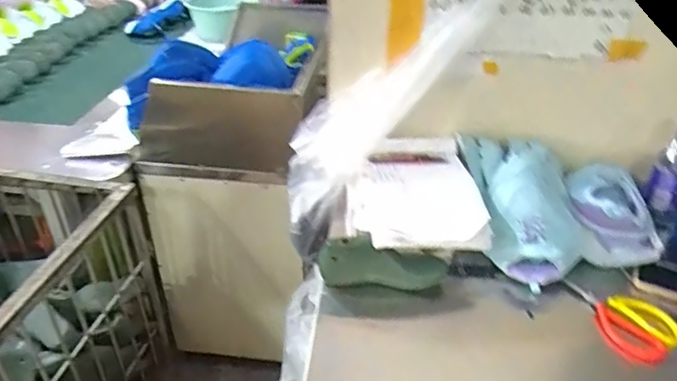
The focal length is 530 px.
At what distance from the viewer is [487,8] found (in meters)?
0.849

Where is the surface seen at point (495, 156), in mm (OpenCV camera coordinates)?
(274, -60, 923)

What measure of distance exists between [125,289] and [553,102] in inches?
37.88

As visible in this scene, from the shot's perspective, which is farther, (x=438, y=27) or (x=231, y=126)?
(x=231, y=126)

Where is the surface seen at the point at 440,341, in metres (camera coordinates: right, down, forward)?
(0.284, 0.419, 1.456)

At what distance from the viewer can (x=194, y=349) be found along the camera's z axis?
1588 mm

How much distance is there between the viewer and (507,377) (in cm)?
140.2

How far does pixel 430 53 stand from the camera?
0.868 m

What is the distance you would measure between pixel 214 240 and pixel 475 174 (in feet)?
2.437

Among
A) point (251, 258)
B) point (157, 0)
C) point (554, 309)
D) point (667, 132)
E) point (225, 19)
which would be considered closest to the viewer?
point (667, 132)

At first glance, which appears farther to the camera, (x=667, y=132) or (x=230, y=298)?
(x=230, y=298)

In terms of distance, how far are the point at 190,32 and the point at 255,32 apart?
43.6cm

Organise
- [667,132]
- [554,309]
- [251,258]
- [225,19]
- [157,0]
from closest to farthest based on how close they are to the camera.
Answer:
[667,132], [554,309], [251,258], [225,19], [157,0]

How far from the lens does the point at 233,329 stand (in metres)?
1.553

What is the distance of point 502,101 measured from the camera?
3.250 ft

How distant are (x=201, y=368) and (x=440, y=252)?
3.303 ft

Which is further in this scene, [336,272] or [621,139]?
[621,139]

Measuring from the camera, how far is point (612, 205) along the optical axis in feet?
2.816

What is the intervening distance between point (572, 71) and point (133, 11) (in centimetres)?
182.3

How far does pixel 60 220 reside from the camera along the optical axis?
53.77 inches

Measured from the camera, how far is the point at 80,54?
2076 mm

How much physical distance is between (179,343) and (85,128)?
2.277 ft

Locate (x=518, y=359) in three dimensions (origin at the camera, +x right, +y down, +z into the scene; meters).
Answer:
(0.463, 0.435, 1.351)
